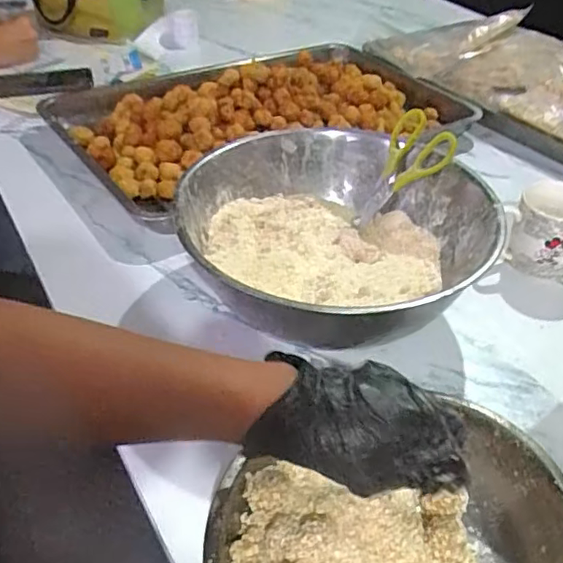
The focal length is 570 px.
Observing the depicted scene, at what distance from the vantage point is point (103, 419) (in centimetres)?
32.6

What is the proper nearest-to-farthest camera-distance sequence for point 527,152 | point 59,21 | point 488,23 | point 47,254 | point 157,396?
point 157,396
point 47,254
point 527,152
point 488,23
point 59,21

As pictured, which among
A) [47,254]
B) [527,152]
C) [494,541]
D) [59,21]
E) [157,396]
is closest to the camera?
[157,396]

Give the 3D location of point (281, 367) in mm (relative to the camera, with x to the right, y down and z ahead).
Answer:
(0, 52, 344)

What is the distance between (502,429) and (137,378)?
0.873ft

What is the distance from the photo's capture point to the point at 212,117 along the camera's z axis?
0.85m

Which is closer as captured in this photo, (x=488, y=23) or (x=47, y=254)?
(x=47, y=254)

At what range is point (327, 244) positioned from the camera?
62.3 cm

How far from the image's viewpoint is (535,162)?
89.5 cm

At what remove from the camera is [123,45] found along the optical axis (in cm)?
129.6

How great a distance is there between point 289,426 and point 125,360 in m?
0.10

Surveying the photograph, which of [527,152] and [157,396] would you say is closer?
[157,396]

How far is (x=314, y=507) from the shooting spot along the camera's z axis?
1.234 feet

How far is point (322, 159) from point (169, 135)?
0.25m

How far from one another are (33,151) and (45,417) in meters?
0.68

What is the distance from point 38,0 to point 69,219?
0.76 m

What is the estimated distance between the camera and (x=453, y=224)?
2.075 feet

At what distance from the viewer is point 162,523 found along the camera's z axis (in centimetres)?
43.1

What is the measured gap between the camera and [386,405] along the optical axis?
1.099 ft

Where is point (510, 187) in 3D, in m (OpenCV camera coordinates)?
(0.353, -0.145, 0.864)

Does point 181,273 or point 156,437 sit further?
point 181,273

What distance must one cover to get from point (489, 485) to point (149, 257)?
17.87 inches

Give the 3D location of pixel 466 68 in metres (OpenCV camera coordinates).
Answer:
(0.338, -0.388, 1.041)
